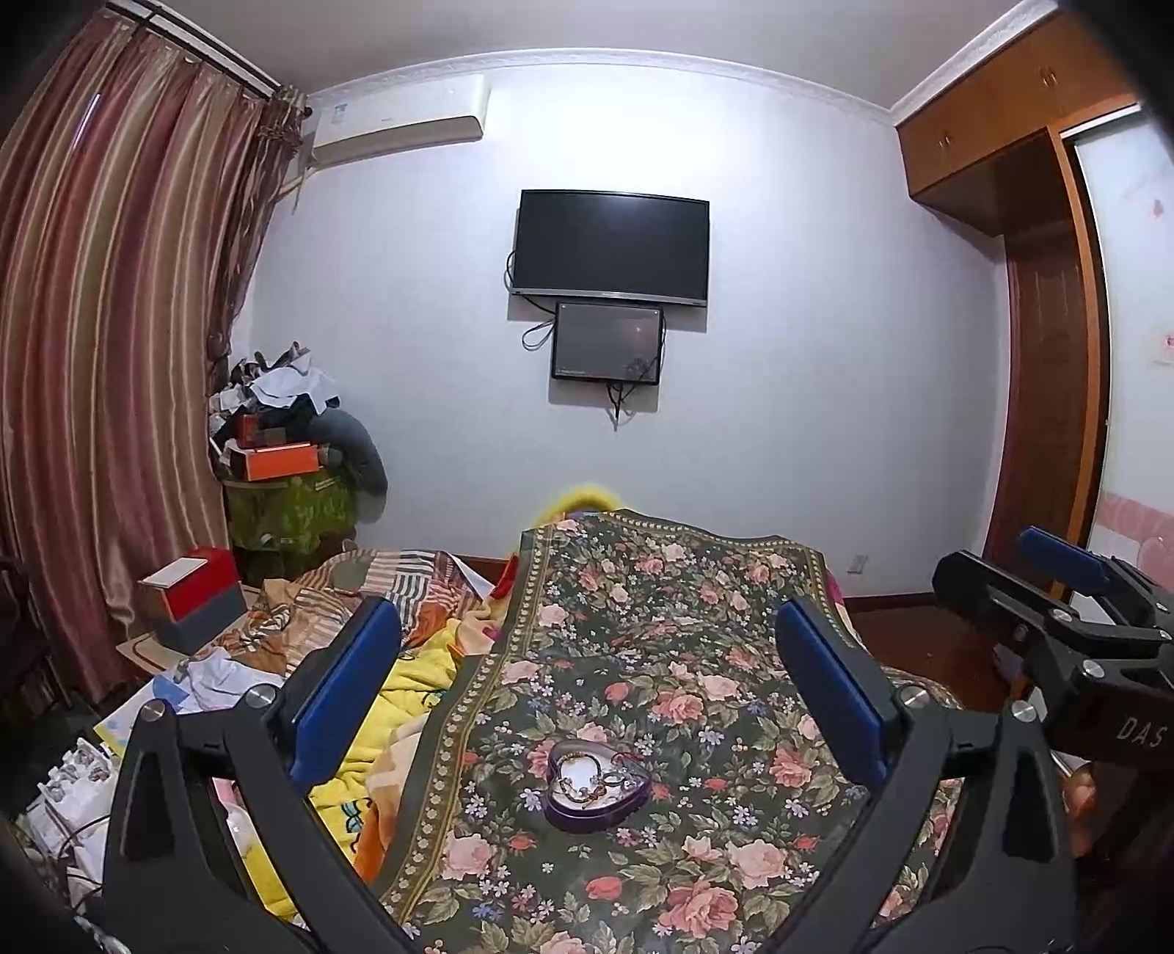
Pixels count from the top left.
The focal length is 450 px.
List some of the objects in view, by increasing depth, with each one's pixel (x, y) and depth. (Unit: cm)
purple heart-shaped box: [592, 787]; 34.0 cm
yellow blanket: [417, 681]; 55.7 cm
brown striped cloth: [288, 621]; 78.3 cm
orange box: [252, 464]; 122.4 cm
white air conditioner: [453, 109]; 136.0 cm
white cloth: [279, 387]; 137.0 cm
black flat-screen television: [569, 243]; 154.0 cm
small black monitor: [593, 341]; 159.4 cm

